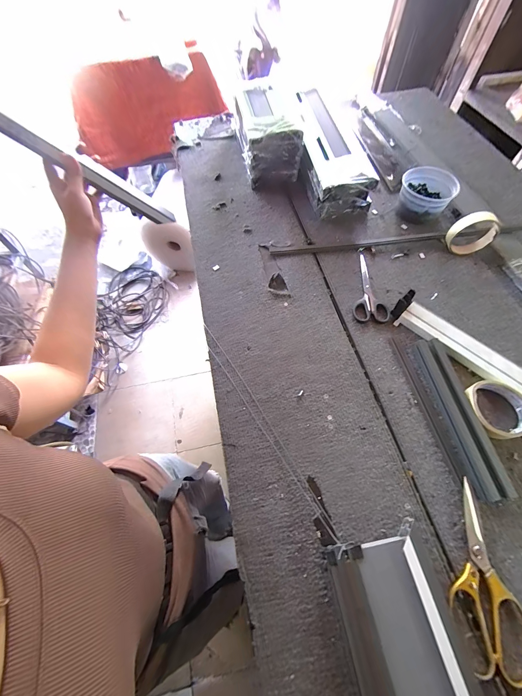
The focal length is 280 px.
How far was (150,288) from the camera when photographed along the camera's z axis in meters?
2.137

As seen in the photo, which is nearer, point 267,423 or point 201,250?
point 267,423

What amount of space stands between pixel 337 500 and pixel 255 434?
14.7 cm

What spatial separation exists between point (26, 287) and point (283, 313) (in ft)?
4.763

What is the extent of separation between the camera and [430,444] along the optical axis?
41.5 cm

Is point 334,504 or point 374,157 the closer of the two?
point 334,504

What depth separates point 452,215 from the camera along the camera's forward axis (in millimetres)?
665

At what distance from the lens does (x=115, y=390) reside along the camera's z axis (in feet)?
5.600

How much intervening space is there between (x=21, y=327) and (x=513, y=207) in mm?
1676

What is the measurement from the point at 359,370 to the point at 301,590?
31.8cm

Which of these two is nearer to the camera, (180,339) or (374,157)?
(374,157)

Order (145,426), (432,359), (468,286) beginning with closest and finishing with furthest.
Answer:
(432,359) < (468,286) < (145,426)

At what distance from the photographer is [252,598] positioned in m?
0.341

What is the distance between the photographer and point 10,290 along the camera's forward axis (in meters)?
1.154

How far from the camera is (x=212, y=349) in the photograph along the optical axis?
1.675 ft

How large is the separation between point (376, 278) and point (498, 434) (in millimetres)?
338

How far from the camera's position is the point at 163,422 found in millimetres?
1594

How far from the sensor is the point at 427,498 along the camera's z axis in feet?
1.253

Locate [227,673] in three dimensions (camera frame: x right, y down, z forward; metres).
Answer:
(-0.132, 1.279, 1.084)

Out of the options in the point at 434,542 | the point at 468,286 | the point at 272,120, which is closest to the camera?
the point at 434,542

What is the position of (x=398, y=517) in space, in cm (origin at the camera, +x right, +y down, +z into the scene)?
(18.6, 22.8, 37.1)

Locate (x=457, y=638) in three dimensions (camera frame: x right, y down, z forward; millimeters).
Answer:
(222, 328, 311)

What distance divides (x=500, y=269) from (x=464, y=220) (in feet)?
0.453
